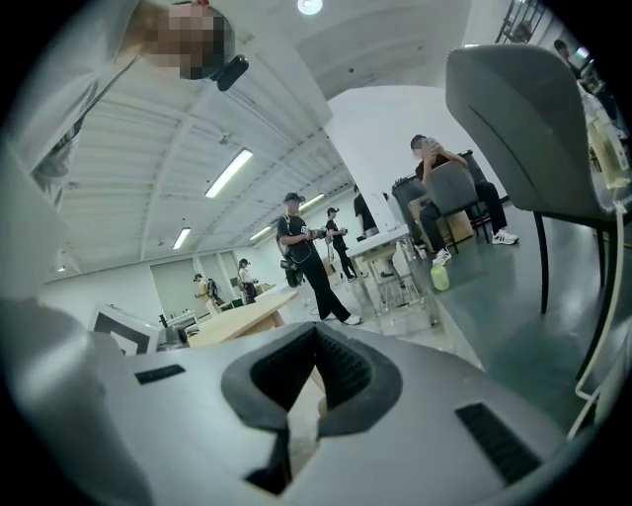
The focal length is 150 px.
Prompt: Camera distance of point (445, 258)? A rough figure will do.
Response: Roughly 113 cm.

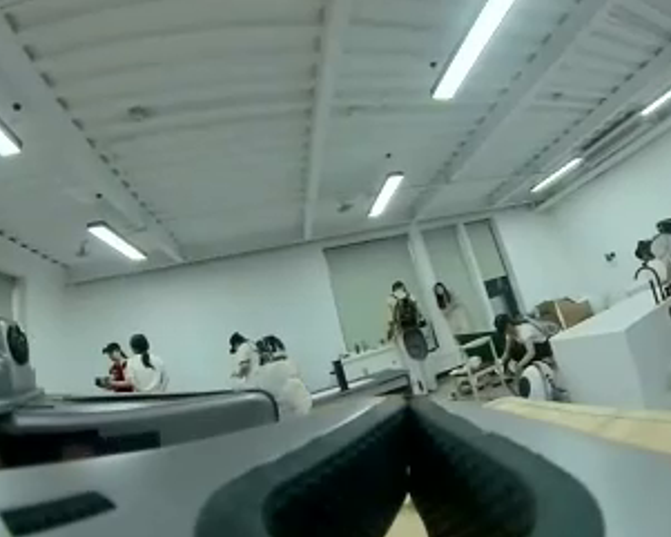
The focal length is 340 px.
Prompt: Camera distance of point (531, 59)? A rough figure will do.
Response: Roughly 232 cm.

